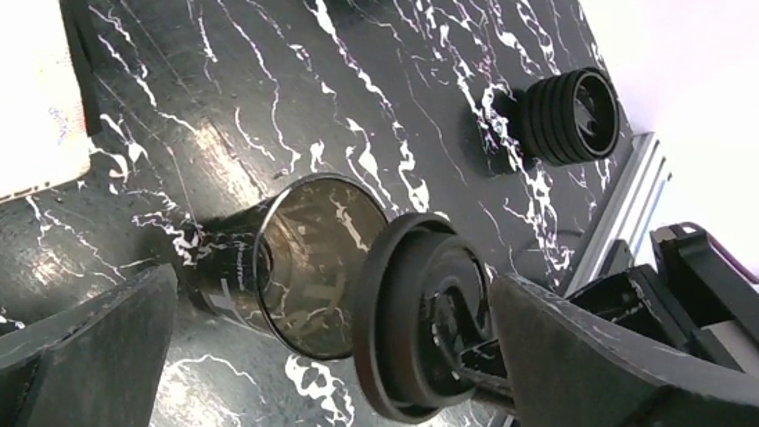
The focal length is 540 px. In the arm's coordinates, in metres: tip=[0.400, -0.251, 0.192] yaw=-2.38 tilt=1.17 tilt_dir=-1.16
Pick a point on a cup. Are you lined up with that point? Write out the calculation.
Cup: at (279, 265)
Going straight down, the gripper lands at: (124, 294)
Offset right in the picture ≈ 0.094 m
Offset up in the picture ≈ 0.021 m
Picture right, in the arm's axes = (cos(yaw), sin(yaw)) = (cos(-2.38), sin(-2.38)) = (-0.724, -0.690)
Picture up, in the arm's axes = (-sin(yaw), cos(yaw)) = (0.690, -0.724)
Move = offset right · picture right + offset up · picture up = 0.094 · (-0.724, -0.690) + 0.021 · (0.690, -0.724) = (-0.054, -0.080) m
Goal = tip + move = (0.400, -0.251) + (-0.054, -0.080) = (0.346, -0.331) m
Distance to move = √((-0.054)² + (-0.080)²) = 0.097 m
Lined up (within 0.02 m)? 0.097 ≥ 0.02, so no
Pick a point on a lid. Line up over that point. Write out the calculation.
Lid: at (420, 300)
Going straight down, the gripper lands at: (124, 294)
Offset right in the picture ≈ 0.061 m
Offset up in the picture ≈ -0.003 m
Picture right, in the arm's axes = (cos(yaw), sin(yaw)) = (cos(-2.38), sin(-2.38)) = (-0.724, -0.690)
Picture up, in the arm's axes = (-sin(yaw), cos(yaw)) = (0.690, -0.724)
Move = offset right · picture right + offset up · picture up = 0.061 · (-0.724, -0.690) + (-0.003) · (0.690, -0.724) = (-0.046, -0.040) m
Goal = tip + move = (0.400, -0.251) + (-0.046, -0.040) = (0.354, -0.291) m
Distance to move = √((-0.046)² + (-0.040)²) = 0.061 m
Lined up to begin with (within 0.02 m)? 0.061 ≥ 0.02, so no
